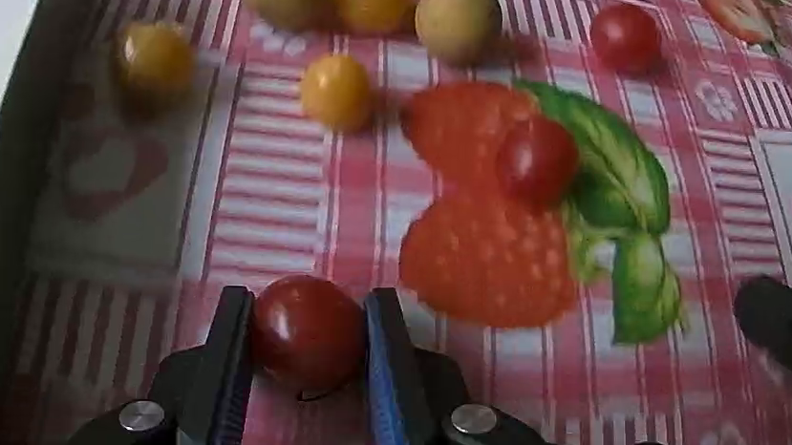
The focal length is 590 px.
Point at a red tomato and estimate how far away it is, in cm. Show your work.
Pixel: (306, 322)
Edge pixels: (308, 276), (308, 392)
Span in the image = 392 - 276 = 116 px
Real span ≈ 2.3 cm
Depth = focal length · real span / span in the image = 590 · 2.3 / 116 = 11.7 cm
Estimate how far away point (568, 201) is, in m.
0.150
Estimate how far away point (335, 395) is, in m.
0.120
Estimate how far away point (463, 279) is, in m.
0.136
